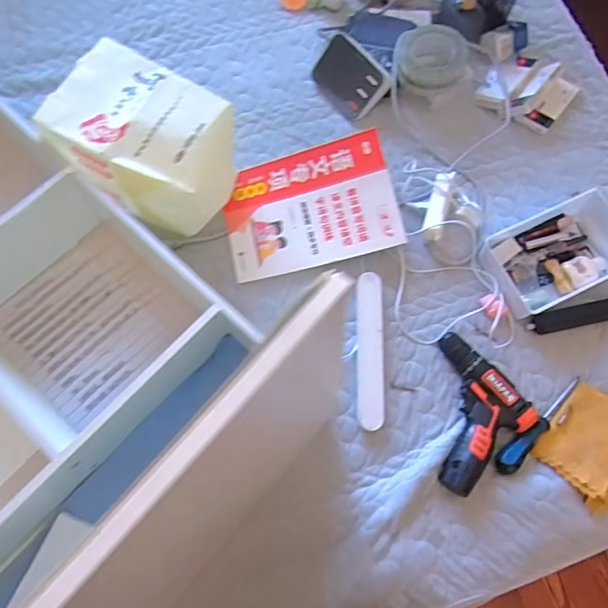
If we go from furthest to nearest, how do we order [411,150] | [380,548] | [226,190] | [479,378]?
[411,150], [226,190], [479,378], [380,548]

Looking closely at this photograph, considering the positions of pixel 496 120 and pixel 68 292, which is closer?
pixel 68 292

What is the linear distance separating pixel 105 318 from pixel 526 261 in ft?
2.302

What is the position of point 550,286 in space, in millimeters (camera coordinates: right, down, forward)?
(409, -30, 809)

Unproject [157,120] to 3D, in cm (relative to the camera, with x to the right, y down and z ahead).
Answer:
(-21.8, -27.3, 72.3)

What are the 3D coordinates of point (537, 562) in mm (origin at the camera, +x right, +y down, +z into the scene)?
(329, 365, 687)

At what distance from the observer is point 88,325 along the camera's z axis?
0.783m

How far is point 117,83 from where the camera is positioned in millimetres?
734

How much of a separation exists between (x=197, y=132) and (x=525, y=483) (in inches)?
27.76

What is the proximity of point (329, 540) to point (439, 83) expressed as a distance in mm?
771

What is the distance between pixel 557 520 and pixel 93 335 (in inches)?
29.55

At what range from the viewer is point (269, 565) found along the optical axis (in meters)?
0.688

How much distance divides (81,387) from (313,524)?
40.9cm

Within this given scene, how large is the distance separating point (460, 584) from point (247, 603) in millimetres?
295

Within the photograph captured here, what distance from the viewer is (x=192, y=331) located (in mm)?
661

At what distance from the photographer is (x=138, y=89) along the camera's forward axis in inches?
29.01

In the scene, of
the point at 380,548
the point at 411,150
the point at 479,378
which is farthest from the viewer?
the point at 411,150

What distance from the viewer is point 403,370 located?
0.788 m

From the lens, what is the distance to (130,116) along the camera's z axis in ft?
2.371

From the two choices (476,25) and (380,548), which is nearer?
(380,548)

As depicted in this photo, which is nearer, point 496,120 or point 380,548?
point 380,548

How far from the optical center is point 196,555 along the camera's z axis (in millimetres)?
681

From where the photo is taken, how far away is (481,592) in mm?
679
